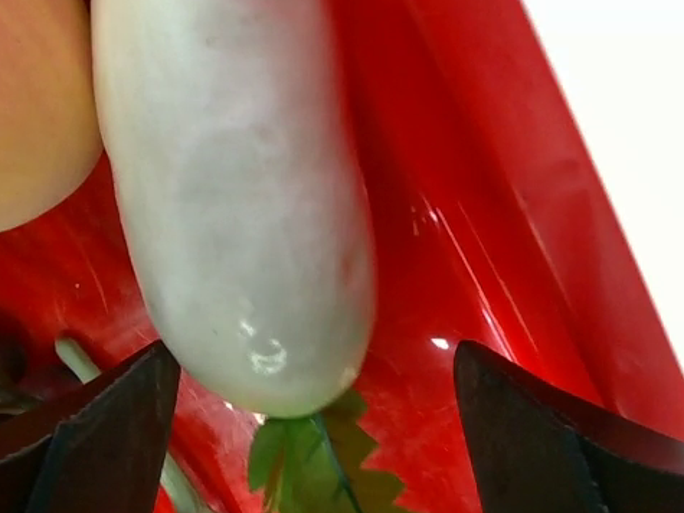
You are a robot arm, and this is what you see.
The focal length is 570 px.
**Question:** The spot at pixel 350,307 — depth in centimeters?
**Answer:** 12.3

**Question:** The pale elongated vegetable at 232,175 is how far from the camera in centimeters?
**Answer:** 10.7

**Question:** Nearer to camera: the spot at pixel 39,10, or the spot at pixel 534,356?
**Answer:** spot at pixel 39,10

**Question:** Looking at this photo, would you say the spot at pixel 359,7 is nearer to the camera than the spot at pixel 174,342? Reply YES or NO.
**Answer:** NO.

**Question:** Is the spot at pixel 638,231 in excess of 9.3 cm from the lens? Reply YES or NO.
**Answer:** YES.

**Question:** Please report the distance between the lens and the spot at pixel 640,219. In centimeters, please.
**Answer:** 16.5

